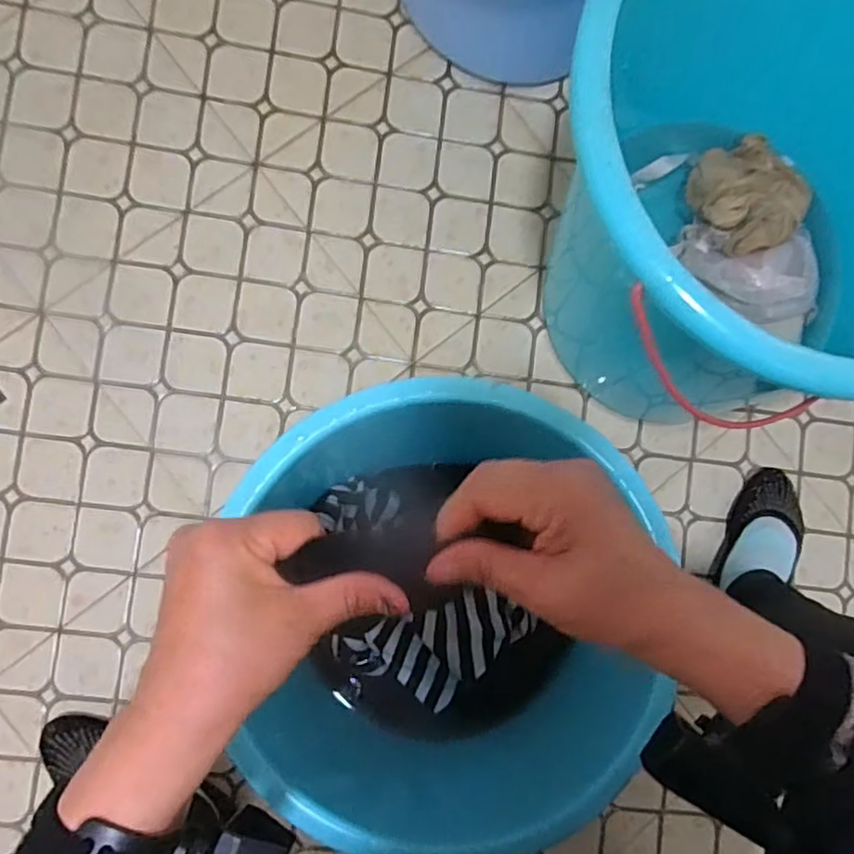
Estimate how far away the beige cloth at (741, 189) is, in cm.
67.1
